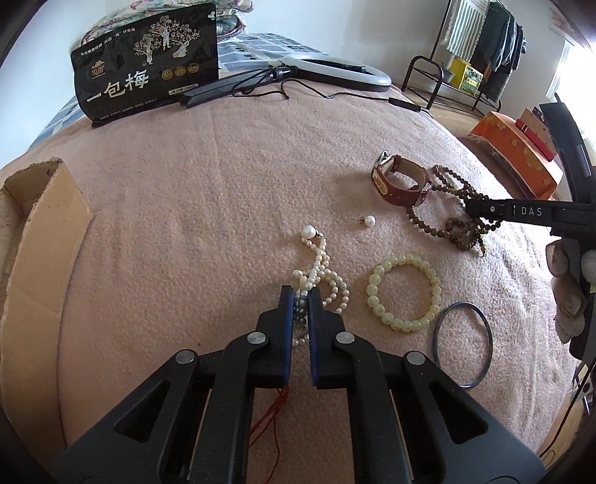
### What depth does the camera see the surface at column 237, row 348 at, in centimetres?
7.0 cm

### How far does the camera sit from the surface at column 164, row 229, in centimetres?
14.8 cm

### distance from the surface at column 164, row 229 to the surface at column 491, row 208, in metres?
0.287 m

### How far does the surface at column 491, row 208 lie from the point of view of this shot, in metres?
0.165 m

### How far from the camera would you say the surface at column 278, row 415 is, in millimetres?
93 mm

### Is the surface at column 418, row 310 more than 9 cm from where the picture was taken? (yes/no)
Yes

